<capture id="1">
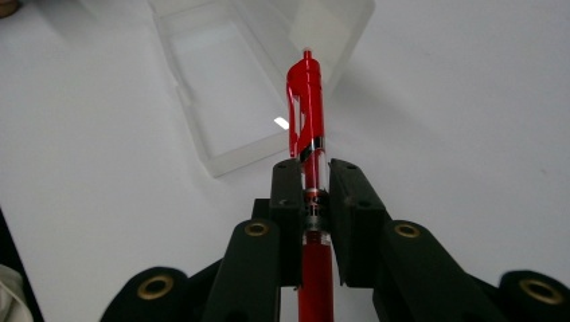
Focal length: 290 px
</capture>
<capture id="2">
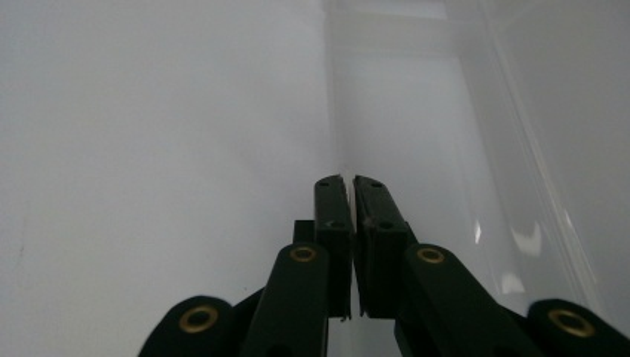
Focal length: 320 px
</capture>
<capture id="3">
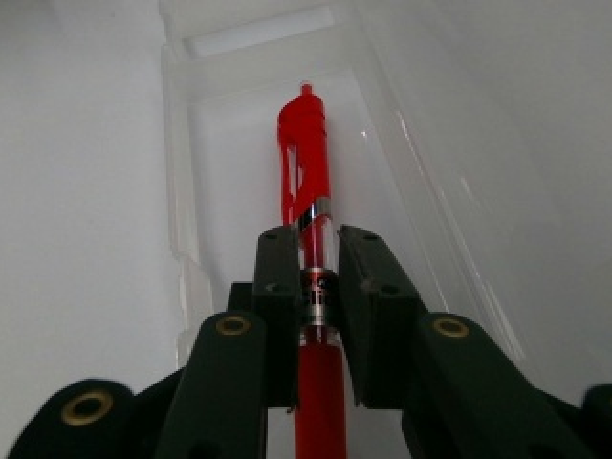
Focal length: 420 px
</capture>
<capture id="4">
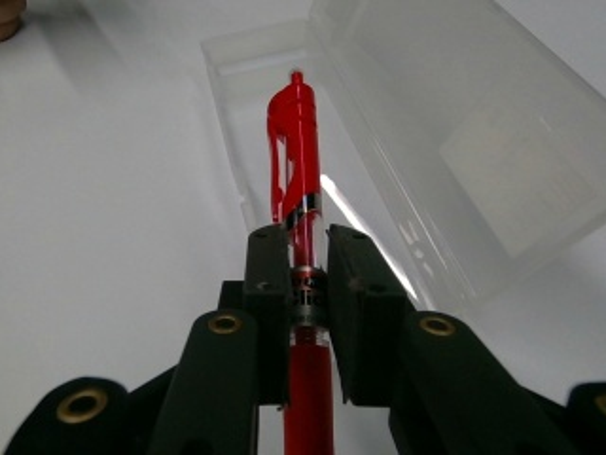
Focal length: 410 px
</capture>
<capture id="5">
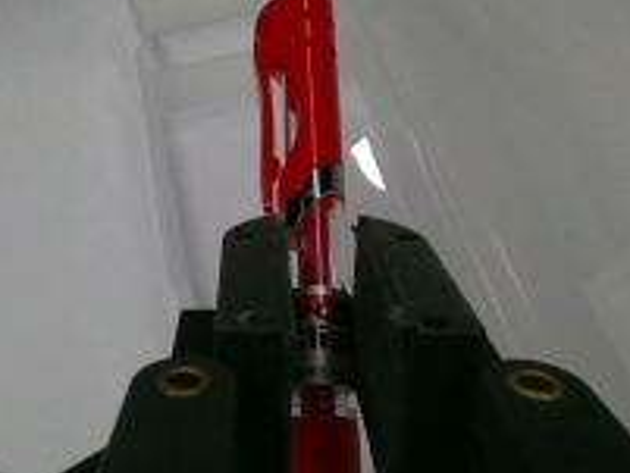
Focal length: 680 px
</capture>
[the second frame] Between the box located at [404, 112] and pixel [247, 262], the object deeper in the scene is the box located at [404, 112].
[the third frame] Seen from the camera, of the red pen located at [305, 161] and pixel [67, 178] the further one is pixel [67, 178].
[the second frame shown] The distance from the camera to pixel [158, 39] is 169 millimetres.
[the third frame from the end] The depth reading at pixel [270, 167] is 144 millimetres.
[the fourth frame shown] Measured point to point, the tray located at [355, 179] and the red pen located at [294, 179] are 120 millimetres apart.
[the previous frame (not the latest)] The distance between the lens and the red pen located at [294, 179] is 101 millimetres.
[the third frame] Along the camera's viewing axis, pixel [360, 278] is 76 millimetres out.
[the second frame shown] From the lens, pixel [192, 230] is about 127 millimetres away.
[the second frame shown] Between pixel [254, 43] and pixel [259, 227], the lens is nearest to pixel [259, 227].
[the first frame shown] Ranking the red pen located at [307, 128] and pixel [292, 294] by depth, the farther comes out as pixel [292, 294].
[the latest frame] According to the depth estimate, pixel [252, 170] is 208 millimetres from the camera.
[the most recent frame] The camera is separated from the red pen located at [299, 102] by 106 millimetres.
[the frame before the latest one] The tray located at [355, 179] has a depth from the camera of 217 millimetres.
